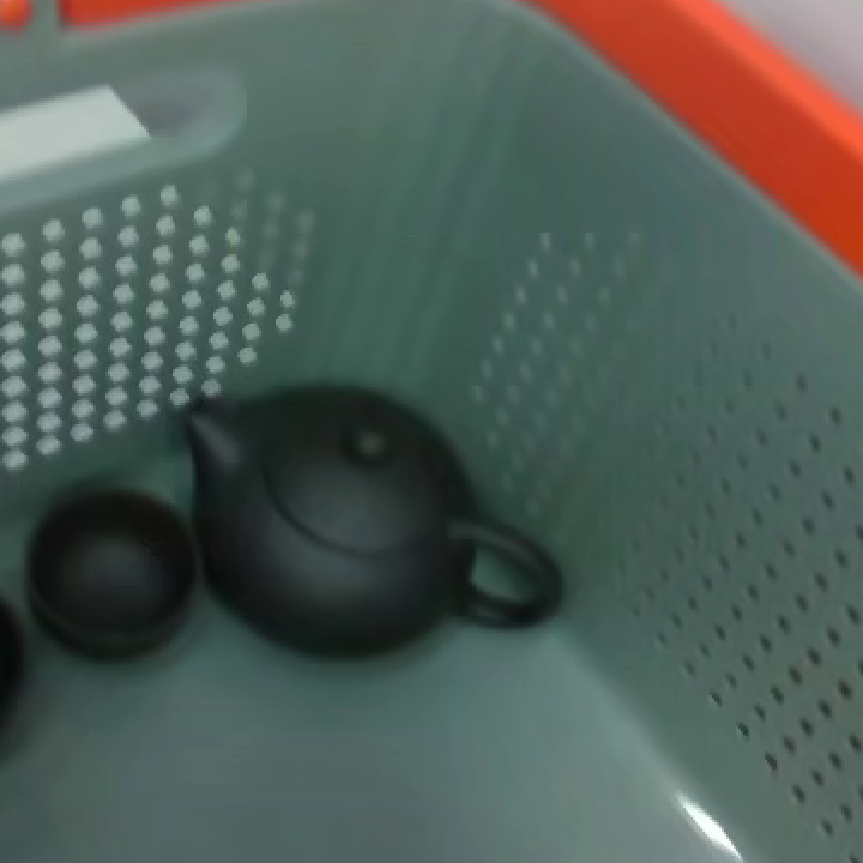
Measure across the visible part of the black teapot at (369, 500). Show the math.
Real span ≈ 7.4 cm
Opposite edges: (351, 389), (394, 646)
Span in pixels = √((394 − 351)² + (646 − 389)²) = 261 px
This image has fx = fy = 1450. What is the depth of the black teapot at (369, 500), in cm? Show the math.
Distance = focal length × real span / span in pixels = 1450 × 7.4 / 261 = 41.1 cm
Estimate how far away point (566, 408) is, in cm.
39.1
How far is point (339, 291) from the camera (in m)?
0.414
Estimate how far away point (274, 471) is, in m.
0.394
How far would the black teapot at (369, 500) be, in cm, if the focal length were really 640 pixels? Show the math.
Distance = focal length × real span / span in pixels = 640 × 7.4 / 261 = 18.1 cm
